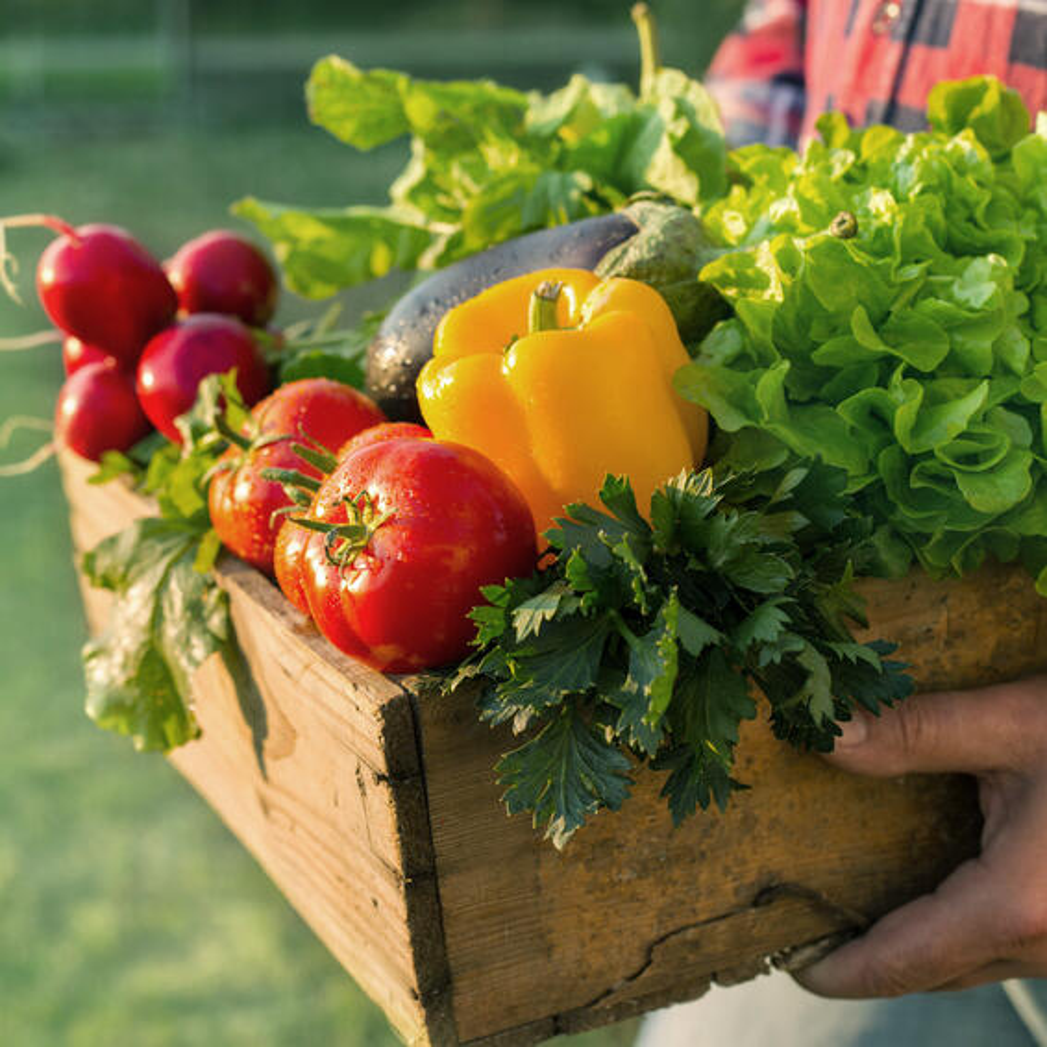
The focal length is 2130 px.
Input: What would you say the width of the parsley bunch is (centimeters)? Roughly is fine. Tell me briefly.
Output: About 12 cm, judging by the image.
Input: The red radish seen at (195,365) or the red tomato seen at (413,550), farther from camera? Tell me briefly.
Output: the red radish
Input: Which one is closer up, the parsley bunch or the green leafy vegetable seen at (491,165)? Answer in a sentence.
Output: It looks like the parsley bunch is nearer.
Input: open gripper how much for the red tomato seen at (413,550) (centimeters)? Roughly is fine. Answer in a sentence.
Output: That'd be about 7 cm.
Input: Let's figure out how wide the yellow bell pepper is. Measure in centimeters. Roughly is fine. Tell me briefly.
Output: Maybe 9 cm.
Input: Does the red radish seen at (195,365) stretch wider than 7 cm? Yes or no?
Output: No
